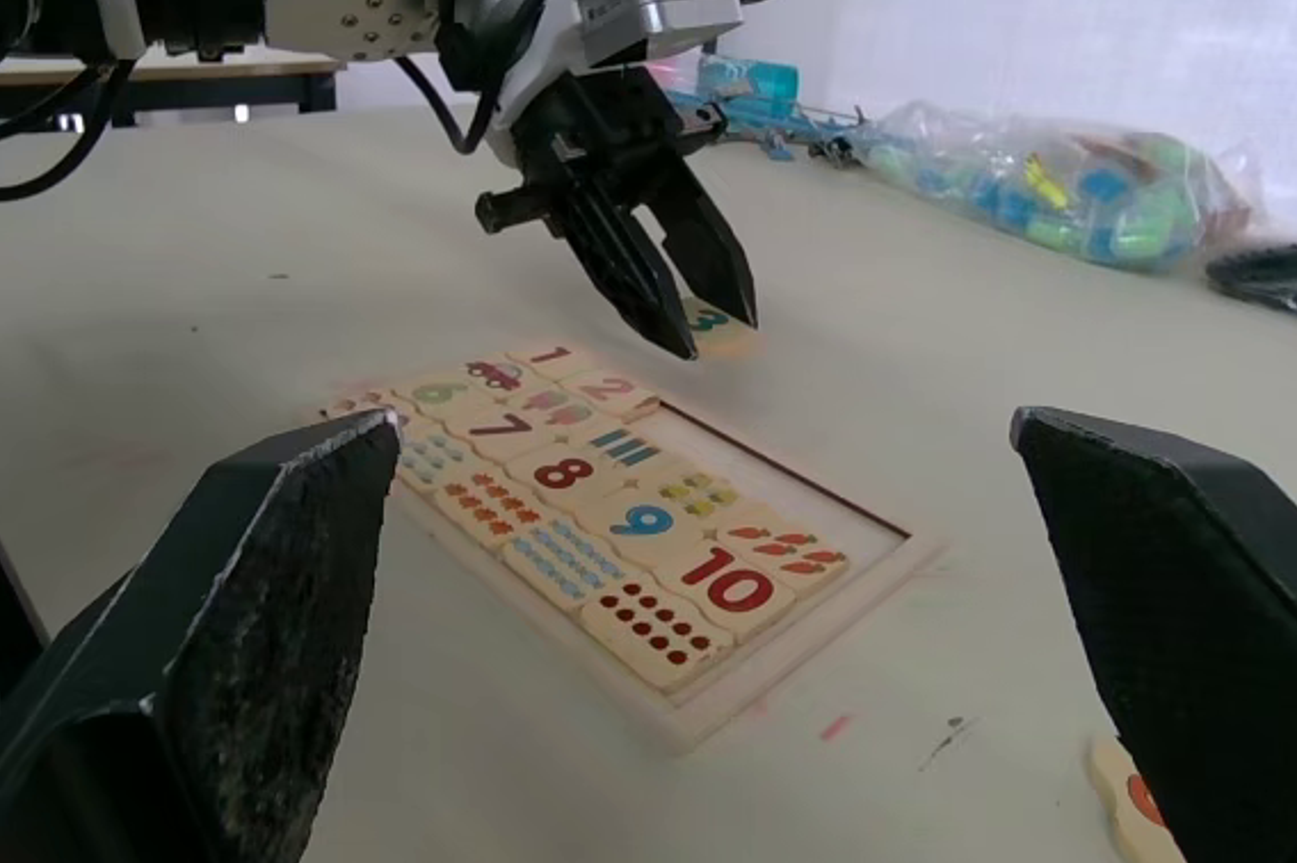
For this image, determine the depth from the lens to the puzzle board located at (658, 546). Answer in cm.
About 27.3 centimetres.
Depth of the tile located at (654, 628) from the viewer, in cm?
About 24.1 centimetres.
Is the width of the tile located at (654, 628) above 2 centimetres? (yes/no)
Yes.
